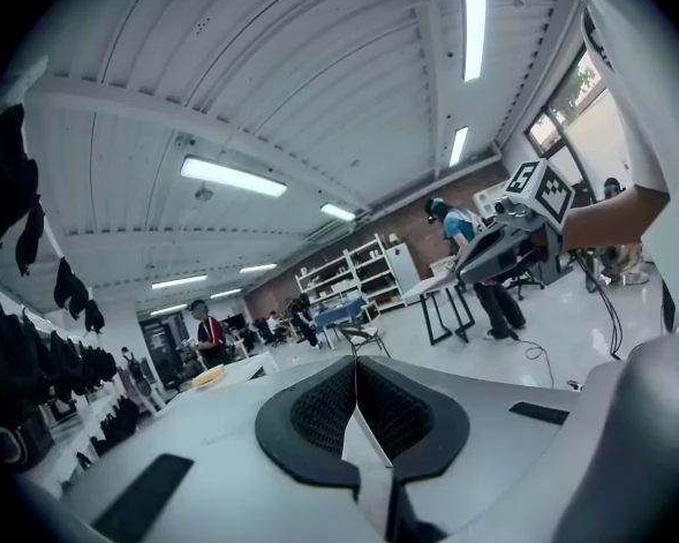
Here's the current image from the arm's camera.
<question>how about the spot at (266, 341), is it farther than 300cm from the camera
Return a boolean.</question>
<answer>True</answer>
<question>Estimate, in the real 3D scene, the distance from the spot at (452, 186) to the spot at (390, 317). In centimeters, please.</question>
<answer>Roughly 373.4cm</answer>
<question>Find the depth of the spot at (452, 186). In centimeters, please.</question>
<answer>Roughly 373.0cm</answer>
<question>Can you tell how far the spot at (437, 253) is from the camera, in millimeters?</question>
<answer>Roughly 4116mm</answer>
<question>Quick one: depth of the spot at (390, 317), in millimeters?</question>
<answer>Roughly 3900mm</answer>
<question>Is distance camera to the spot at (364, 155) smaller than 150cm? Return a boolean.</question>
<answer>False</answer>
